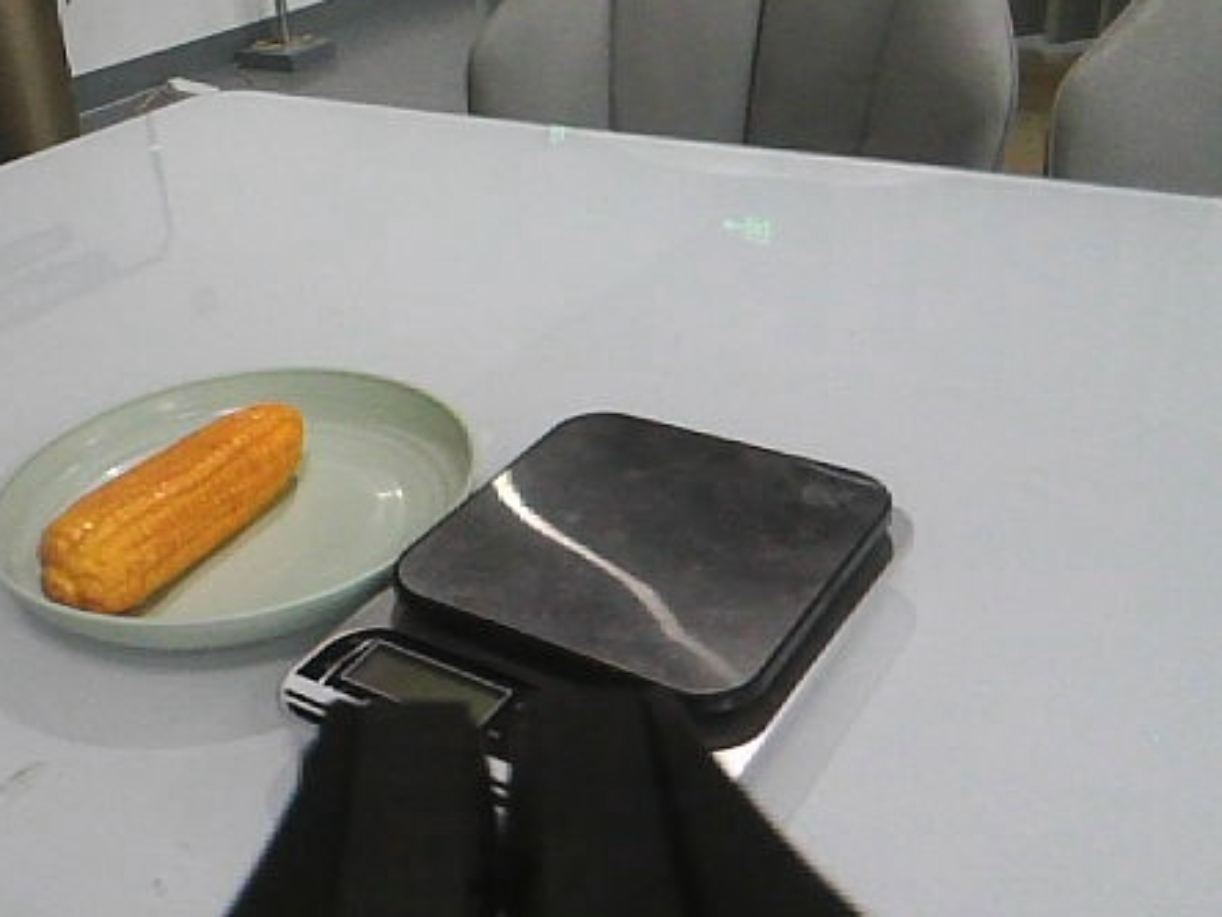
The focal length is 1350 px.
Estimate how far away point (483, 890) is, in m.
0.090
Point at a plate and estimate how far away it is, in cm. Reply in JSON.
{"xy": [386, 452], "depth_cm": 59.4}
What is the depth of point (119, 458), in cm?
60.5
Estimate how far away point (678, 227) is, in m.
0.833
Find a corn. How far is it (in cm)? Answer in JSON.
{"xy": [149, 527], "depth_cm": 50.4}
